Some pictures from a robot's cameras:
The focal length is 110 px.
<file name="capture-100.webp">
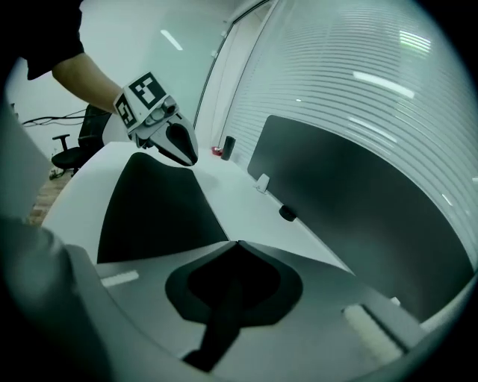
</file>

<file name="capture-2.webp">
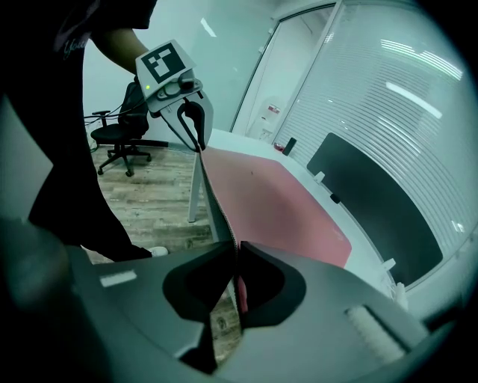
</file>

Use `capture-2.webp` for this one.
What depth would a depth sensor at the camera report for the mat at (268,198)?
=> Roughly 0.242 metres
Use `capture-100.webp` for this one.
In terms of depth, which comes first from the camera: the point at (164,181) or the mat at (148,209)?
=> The mat at (148,209)
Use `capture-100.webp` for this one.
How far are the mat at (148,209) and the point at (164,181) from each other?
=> Roughly 0.097 metres
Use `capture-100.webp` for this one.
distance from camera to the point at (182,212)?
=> Roughly 0.197 metres
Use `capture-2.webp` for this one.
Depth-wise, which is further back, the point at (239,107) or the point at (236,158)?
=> The point at (239,107)
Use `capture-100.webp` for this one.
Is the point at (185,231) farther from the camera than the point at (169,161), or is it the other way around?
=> The point at (169,161)
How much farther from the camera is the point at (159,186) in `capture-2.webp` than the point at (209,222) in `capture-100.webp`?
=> 0.884 metres
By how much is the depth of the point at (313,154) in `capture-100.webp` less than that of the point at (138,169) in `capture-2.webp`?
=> 0.870 metres
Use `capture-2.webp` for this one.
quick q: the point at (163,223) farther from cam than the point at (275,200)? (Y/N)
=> Y
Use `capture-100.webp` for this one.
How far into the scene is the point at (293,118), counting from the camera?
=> Roughly 0.320 metres
